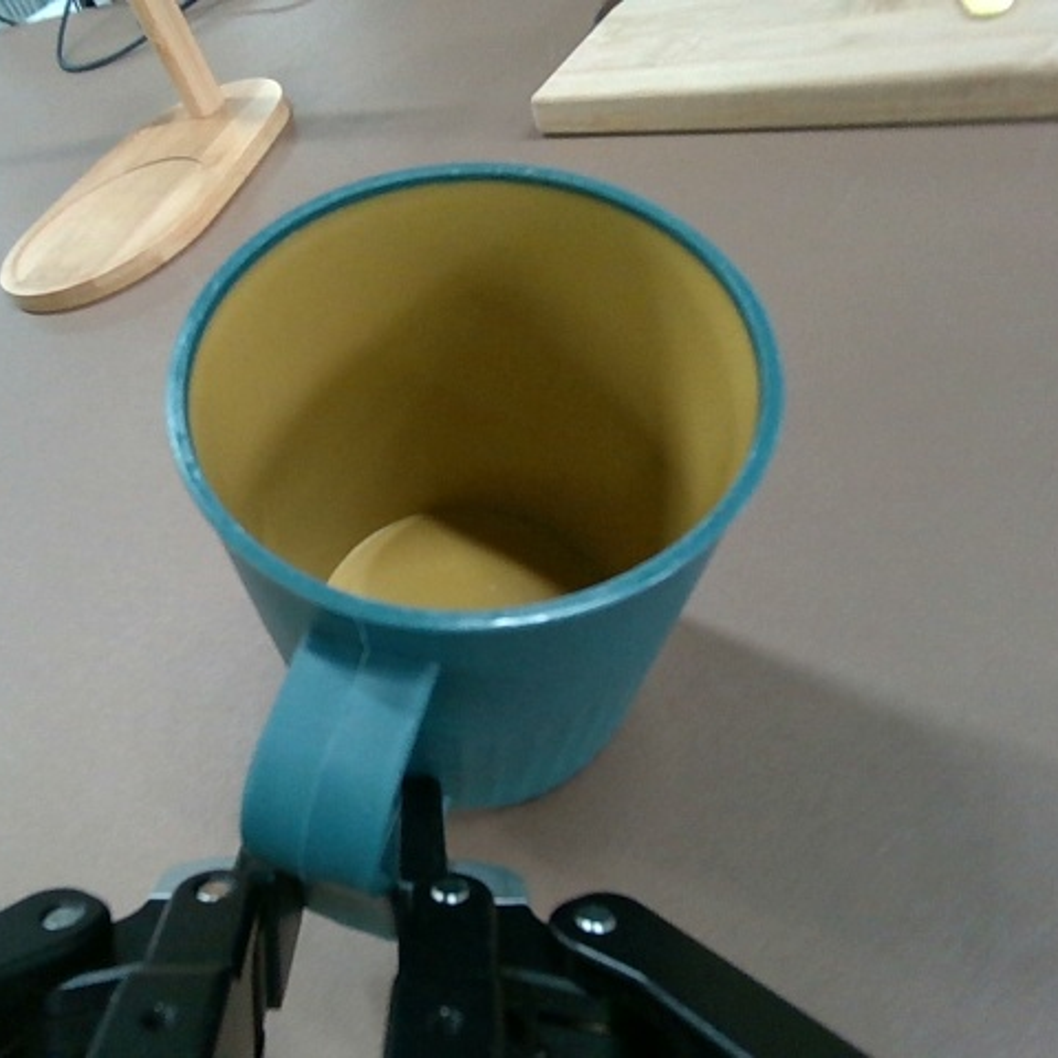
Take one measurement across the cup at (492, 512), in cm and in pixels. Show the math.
True size: about 6.9 cm
Endpoints: (233, 560), (766, 463)
Apparent size = sqrt((766 - 233)^2 + (560 - 463)^2) = 542 px
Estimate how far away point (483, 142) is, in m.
0.391
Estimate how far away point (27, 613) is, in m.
0.288
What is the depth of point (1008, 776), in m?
0.155
